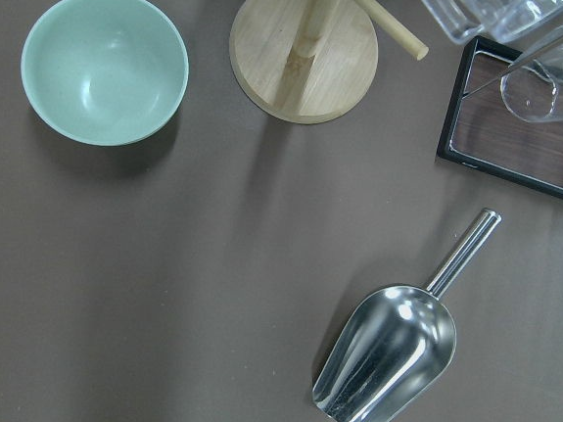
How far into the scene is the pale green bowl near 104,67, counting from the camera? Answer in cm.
About 42.1cm from the camera.
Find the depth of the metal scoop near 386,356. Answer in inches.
16.5in or so.
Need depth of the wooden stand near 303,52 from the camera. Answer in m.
Depth: 0.428m.
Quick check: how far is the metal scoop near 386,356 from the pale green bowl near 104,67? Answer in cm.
roughly 37.6cm
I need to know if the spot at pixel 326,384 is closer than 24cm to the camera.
No
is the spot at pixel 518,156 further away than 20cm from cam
Yes
